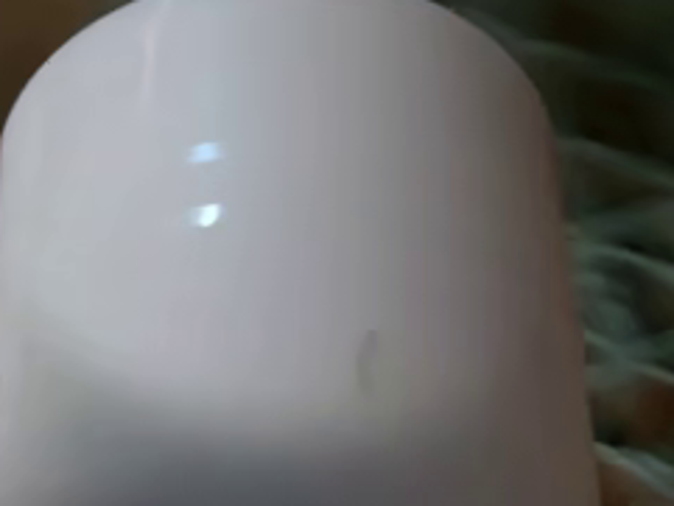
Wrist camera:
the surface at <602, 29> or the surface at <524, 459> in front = the surface at <524, 459>
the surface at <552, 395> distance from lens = 0.085 metres
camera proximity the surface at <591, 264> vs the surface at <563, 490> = the surface at <563, 490>
